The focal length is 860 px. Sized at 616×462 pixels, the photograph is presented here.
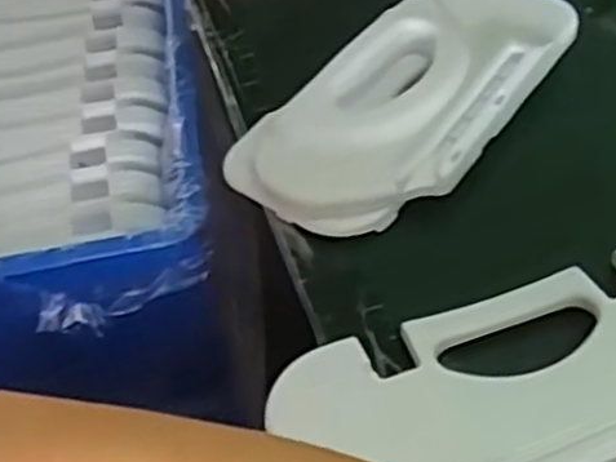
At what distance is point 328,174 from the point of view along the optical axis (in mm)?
536

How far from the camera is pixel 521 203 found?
22.50 inches

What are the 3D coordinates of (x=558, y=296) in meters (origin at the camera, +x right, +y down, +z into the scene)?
(0.145, 0.038, 0.485)

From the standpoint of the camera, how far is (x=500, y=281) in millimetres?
503

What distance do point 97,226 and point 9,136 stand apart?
0.130m

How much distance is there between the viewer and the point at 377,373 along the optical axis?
0.458 metres

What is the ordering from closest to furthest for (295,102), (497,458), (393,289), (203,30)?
(497,458) < (393,289) < (295,102) < (203,30)

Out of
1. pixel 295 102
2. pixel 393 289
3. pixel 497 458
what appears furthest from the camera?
pixel 295 102

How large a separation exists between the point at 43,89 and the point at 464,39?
1.215ft

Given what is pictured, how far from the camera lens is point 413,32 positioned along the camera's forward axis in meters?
0.611

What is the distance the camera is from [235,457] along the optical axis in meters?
0.274

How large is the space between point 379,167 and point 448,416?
0.171 m

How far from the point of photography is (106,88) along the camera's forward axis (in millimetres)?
752

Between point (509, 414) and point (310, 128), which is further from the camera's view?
point (310, 128)

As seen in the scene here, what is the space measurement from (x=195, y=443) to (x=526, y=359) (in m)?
0.233

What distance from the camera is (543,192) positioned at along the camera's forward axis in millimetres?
573

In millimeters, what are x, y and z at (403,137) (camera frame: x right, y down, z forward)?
(62, -60, 544)

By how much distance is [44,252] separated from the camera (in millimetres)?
595

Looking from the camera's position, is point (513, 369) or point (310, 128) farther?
point (310, 128)

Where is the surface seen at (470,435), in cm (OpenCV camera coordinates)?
(8.0, 10.0, 42.0)

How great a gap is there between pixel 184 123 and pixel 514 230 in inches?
11.02

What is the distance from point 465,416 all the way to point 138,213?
311 millimetres
